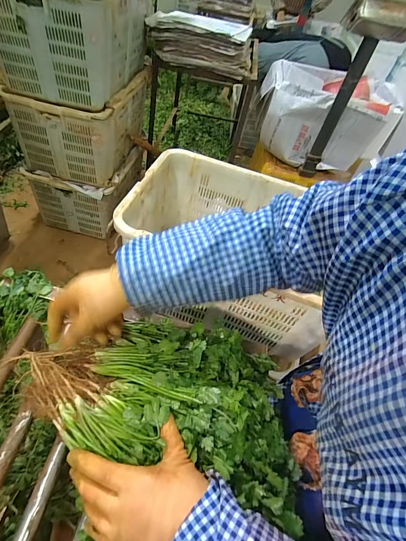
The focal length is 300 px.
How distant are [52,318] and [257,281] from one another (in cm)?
27.0

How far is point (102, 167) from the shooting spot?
4.380 feet

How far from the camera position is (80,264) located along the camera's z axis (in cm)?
152.6

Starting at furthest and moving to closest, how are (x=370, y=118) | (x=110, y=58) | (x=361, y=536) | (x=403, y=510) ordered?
(x=370, y=118), (x=110, y=58), (x=361, y=536), (x=403, y=510)

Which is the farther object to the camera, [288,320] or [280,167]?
[280,167]

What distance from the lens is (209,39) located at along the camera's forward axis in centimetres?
132.3

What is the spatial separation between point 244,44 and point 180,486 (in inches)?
66.05

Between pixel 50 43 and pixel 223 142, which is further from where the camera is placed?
pixel 223 142

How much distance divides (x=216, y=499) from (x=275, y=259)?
257mm

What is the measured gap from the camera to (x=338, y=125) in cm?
150.9

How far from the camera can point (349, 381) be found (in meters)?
0.251

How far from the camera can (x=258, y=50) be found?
208.6cm

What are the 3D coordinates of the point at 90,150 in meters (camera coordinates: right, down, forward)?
(-0.489, -0.520, 1.240)

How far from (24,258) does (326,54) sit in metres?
2.154

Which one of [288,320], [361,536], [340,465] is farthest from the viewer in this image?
[288,320]

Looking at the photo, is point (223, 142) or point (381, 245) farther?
point (223, 142)

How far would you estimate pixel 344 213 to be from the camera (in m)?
0.287

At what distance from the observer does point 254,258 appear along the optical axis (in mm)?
363

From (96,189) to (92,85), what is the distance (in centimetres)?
41.5

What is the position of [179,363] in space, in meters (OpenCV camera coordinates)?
(-0.034, 0.124, 0.407)

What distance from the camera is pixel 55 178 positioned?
4.467ft

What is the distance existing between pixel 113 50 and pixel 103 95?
6.26 inches

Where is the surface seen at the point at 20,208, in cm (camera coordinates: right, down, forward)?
(-109.8, -37.3, 169.9)
